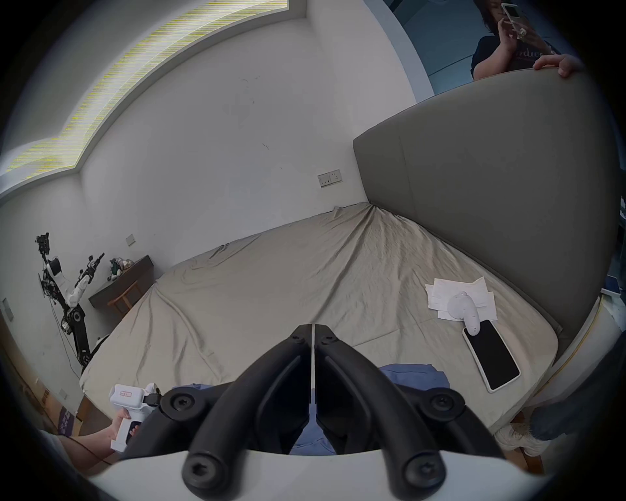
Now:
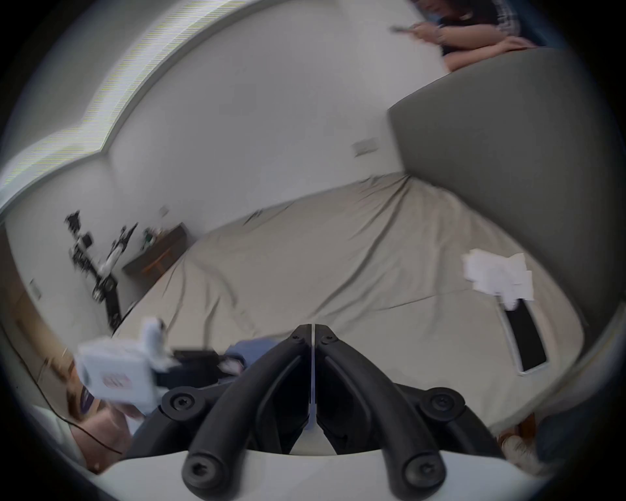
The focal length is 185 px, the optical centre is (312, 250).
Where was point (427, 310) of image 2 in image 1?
[392, 344]
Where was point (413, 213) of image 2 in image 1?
[375, 245]
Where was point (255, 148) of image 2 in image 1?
[221, 180]
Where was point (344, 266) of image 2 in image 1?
[309, 305]
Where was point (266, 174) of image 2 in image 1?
[232, 207]
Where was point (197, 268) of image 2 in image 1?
[164, 304]
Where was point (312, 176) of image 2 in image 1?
[277, 209]
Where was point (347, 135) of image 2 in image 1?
[311, 168]
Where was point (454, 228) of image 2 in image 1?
[416, 257]
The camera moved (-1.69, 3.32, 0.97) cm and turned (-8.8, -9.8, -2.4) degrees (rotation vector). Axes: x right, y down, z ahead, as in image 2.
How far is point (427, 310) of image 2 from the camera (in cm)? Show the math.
Match in image 1: (392, 344)
Lens distortion: too large to triangulate
Estimated depth ≈ 31.9 cm
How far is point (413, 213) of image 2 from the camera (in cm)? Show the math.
Match in image 1: (375, 245)
Lens distortion: too large to triangulate
Estimated depth ≈ 67.0 cm
